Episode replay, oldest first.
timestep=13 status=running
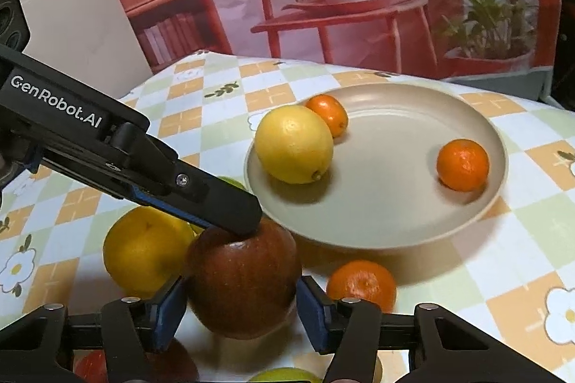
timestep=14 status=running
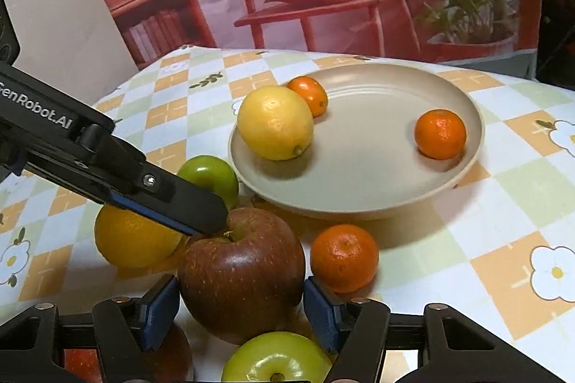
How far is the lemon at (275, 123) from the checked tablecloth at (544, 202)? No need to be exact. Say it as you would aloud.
Twenty centimetres.
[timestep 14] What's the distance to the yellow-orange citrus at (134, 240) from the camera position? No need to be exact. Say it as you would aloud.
Twenty-one centimetres.
